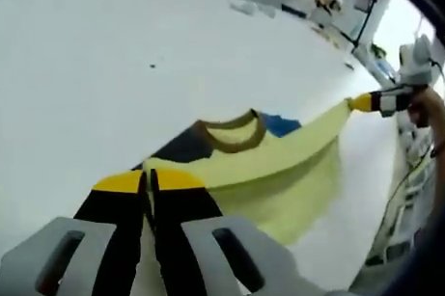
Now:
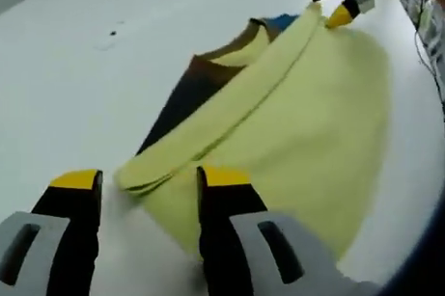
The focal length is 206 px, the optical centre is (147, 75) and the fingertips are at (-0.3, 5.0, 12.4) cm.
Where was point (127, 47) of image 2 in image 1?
[157, 82]
